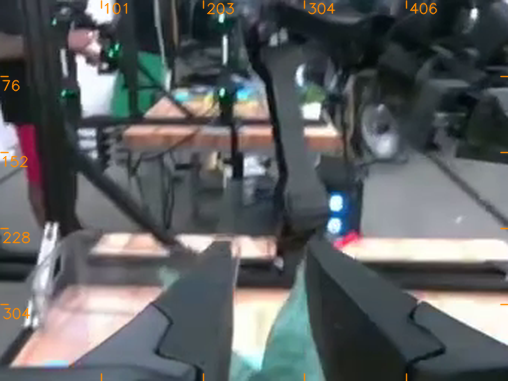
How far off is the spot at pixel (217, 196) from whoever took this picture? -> 10.2 feet
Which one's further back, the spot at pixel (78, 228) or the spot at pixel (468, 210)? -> The spot at pixel (468, 210)
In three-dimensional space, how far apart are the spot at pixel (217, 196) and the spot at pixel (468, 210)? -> 5.5 feet
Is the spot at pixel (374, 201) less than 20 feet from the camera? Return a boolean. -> True
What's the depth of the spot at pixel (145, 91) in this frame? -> 6.4 feet
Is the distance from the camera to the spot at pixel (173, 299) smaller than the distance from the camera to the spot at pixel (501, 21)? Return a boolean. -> True
